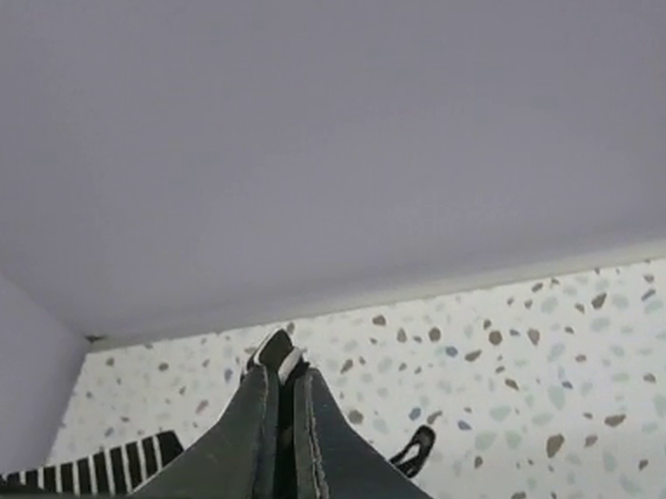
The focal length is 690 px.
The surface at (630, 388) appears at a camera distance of 646 millimetres.
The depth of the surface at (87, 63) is 668 millimetres.
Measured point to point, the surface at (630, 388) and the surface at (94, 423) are 701 millimetres apart.
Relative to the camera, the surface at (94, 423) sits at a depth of 950 millimetres.
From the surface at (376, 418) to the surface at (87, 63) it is 474 millimetres.
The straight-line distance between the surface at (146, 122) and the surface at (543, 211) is 427 millimetres.
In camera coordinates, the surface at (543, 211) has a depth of 740 millimetres.
